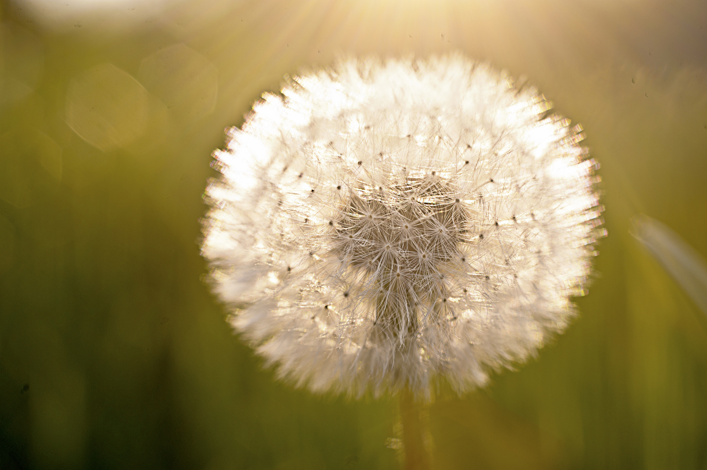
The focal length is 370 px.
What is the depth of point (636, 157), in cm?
5.7
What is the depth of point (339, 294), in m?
0.041
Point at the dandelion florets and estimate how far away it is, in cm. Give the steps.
Position in the image: (400, 225)
Opposite edges: (202, 248), (598, 202)
Size in the image = sqrt((598 - 202)^2 + (248 - 202)^2) = 399 px
Actual size: about 4.5 cm
Depth = focal length * actual size / size in the image = 370 * 4.5 / 399 = 4.2 cm
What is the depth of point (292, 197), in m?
0.043
